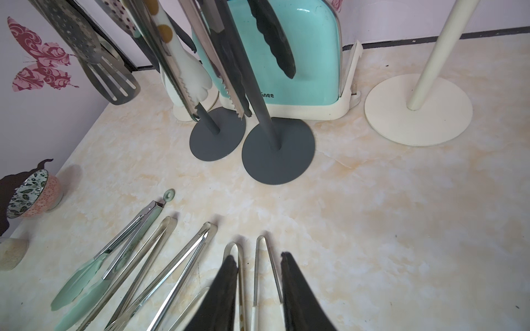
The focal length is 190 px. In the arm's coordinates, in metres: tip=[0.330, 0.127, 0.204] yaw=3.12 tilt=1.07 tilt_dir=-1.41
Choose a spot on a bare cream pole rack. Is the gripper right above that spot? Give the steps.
Bare cream pole rack: pixel (418, 114)
Where the gripper would land: (302, 280)
Error right in the image: about 0.208 m
Error up in the image: about 0.209 m
Image right, in the arm's axes = (cos(yaw), sin(yaw)) = (cos(3.12), sin(3.12)) = (-1.000, 0.022)
Image up, in the arm's axes = (-sin(yaw), cos(yaw)) = (-0.022, -1.000)
Move = error right * image right + error up * image up = 0.208 * (-1.000, 0.022) + 0.209 * (-0.022, -1.000) = (-0.213, -0.204) m
Target = tip + move = (0.330, 0.127) + (-0.213, -0.204) = (0.117, -0.077) m
Distance to move = sqrt((-0.213)^2 + (-0.204)^2) = 0.295 m
Lined up (within 0.02 m)? 0.295 >= 0.02, so no
